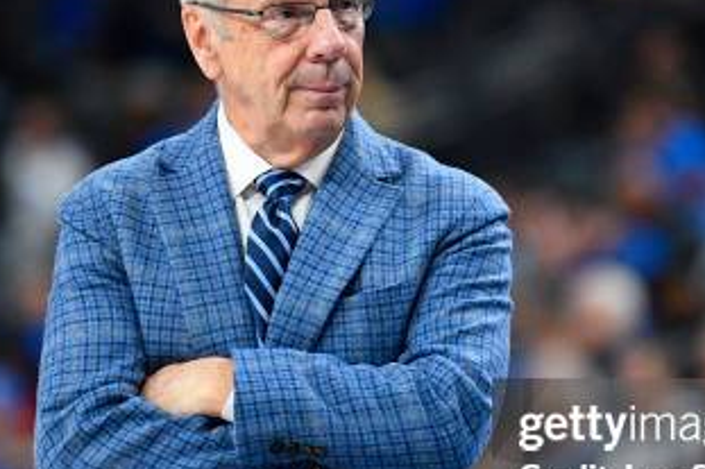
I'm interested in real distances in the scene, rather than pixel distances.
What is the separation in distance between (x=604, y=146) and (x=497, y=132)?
1.87m

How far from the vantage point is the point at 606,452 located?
920cm

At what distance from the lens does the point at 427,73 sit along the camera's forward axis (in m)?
29.0

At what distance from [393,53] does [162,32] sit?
4.53 feet

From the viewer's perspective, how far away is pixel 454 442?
262 inches

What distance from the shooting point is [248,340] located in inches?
272

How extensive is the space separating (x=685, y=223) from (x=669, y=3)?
462 cm

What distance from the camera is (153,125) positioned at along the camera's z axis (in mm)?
27574

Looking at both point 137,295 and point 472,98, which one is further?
point 472,98

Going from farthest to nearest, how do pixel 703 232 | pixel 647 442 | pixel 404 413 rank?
pixel 703 232 → pixel 647 442 → pixel 404 413

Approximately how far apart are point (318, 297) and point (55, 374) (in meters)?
0.37

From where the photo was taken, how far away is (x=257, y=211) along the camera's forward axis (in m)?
7.06

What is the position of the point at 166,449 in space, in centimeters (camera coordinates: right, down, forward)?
(-24, 28, 670)

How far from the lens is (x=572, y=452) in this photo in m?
9.25

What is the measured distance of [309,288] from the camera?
22.5 ft

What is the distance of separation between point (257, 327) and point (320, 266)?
0.46 feet

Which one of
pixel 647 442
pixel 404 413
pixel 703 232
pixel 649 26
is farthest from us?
pixel 649 26

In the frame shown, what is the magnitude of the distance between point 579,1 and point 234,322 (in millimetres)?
22217

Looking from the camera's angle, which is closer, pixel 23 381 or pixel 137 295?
pixel 137 295

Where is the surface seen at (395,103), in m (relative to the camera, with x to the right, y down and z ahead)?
(0.24, -0.72, 28.49)

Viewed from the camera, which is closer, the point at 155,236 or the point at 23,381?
the point at 155,236

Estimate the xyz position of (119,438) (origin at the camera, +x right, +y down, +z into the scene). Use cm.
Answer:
(-30, 26, 674)

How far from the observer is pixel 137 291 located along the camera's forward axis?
6977 mm
